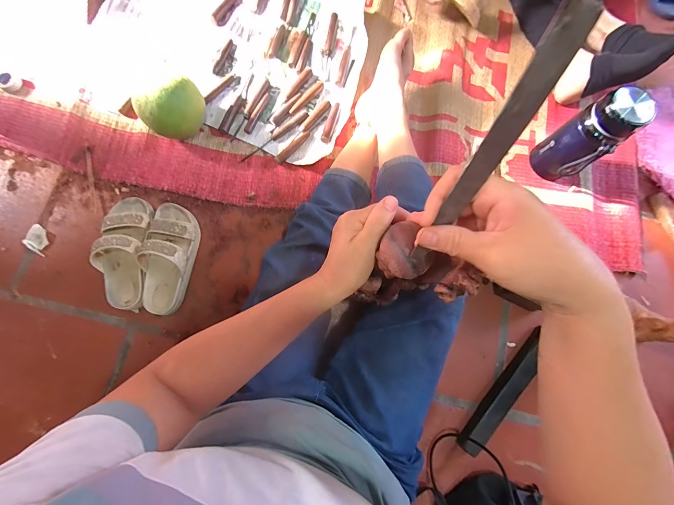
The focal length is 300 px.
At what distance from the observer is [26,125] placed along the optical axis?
69.5cm

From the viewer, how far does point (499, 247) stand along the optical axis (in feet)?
0.641

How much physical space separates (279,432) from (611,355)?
312 millimetres

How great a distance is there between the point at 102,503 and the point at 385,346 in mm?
337

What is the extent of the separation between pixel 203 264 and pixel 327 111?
0.457 m

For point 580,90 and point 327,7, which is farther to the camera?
point 327,7

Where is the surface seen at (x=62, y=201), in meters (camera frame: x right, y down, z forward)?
(-0.612, -0.113, 0.669)

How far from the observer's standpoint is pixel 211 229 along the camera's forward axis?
667 mm

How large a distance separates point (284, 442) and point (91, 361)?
51.7cm

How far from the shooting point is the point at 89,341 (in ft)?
2.009

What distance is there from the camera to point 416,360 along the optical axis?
16.90 inches

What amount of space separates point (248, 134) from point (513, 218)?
2.192 feet

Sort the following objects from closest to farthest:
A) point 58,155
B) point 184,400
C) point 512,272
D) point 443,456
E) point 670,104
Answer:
1. point 512,272
2. point 184,400
3. point 443,456
4. point 58,155
5. point 670,104

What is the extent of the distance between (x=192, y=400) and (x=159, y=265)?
40.9cm

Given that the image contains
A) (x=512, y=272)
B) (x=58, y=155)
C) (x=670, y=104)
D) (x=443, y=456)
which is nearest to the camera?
(x=512, y=272)

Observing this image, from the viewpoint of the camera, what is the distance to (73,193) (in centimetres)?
66.8

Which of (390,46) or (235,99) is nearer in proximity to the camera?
(390,46)

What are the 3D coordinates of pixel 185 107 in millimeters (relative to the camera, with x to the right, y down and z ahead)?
(-314, -299, 621)

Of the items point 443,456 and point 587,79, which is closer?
point 443,456

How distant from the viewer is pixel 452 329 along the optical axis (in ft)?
1.470

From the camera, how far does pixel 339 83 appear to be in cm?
74.1

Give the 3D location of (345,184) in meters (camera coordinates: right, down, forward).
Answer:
(0.016, -0.134, 0.593)

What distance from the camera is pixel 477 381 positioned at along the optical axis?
24.85 inches
